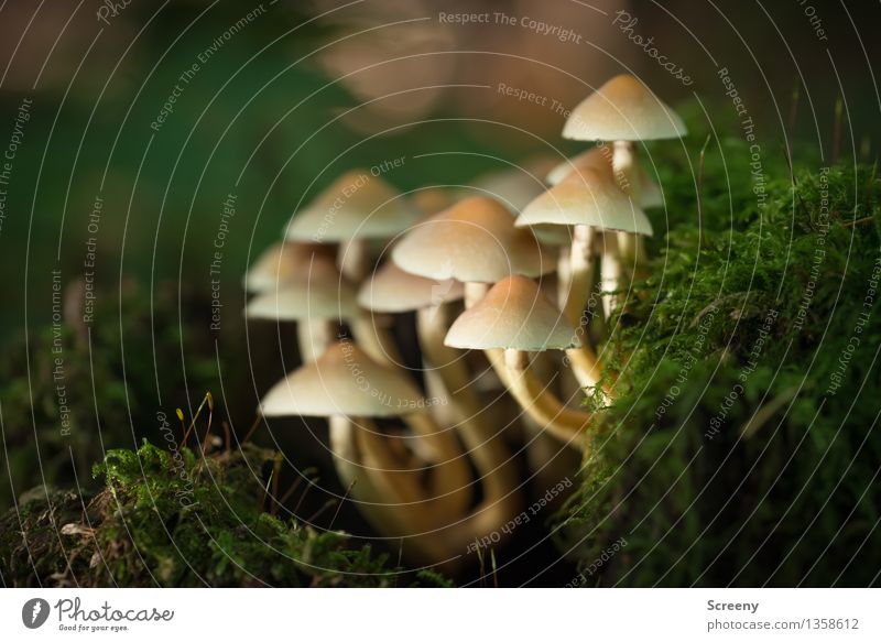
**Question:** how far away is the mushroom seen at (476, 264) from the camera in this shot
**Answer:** 22.9 centimeters

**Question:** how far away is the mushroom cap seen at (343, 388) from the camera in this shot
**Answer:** 23.3 centimeters

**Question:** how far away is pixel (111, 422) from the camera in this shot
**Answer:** 29.9 centimeters

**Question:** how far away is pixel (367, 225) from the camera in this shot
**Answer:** 26.5 centimeters

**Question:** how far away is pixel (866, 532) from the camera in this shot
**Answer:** 18.5 centimeters

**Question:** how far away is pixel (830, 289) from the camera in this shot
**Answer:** 19.9 centimeters

